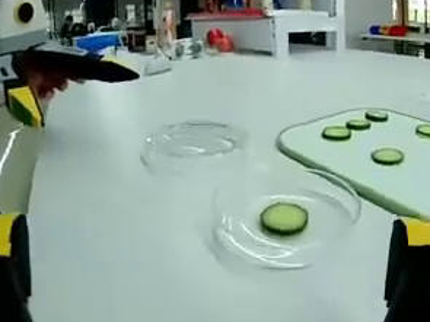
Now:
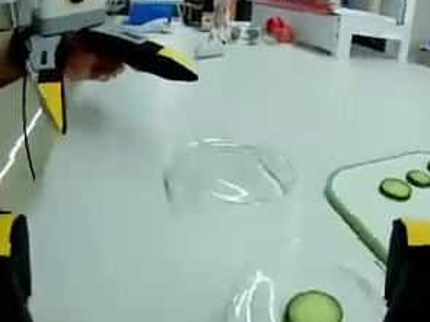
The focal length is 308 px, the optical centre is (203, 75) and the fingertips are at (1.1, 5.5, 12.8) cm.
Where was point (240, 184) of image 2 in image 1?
[205, 147]
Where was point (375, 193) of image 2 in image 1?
[318, 138]
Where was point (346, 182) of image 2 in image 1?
[292, 136]
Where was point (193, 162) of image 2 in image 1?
[162, 138]
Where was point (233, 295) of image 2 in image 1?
[216, 216]
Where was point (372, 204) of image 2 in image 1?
[316, 146]
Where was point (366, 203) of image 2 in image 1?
[311, 146]
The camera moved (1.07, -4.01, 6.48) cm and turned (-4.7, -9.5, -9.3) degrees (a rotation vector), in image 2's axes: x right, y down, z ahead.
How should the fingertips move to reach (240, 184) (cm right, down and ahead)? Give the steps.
In image 1: (205, 147)
Lens distortion: too large to triangulate
Estimated depth ≈ 25.9 cm
Right of the camera ≈ 3.2 cm
Down from the camera ≈ 9.7 cm
From the fingertips = (right, down, depth) − fingertips = (3.2, 9.7, 25.9) − (1.1, 5.5, 12.8) = (2.1, 4.2, 13.1) cm
Between the fingers? no
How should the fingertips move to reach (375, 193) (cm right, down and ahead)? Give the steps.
In image 1: (318, 138)
Lens distortion: too large to triangulate
Estimated depth ≈ 23.3 cm
Right of the camera ≈ 15.5 cm
Down from the camera ≈ 10.7 cm
From the fingertips = (right, down, depth) − fingertips = (15.5, 10.7, 23.3) − (1.1, 5.5, 12.8) = (14.4, 5.2, 10.5) cm
Between the fingers? no
